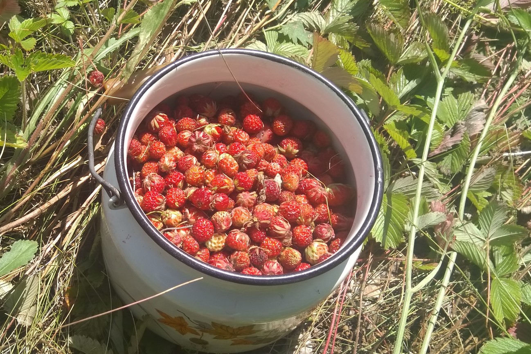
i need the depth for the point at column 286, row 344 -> Approximately 51.2 centimetres.
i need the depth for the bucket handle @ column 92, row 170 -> Approximately 39.2 centimetres.
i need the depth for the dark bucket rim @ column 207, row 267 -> Approximately 38.0 centimetres.
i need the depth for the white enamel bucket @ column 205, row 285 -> Approximately 39.9 centimetres.
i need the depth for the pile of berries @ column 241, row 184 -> Approximately 45.2 centimetres.
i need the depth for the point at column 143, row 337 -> Approximately 49.0 centimetres.
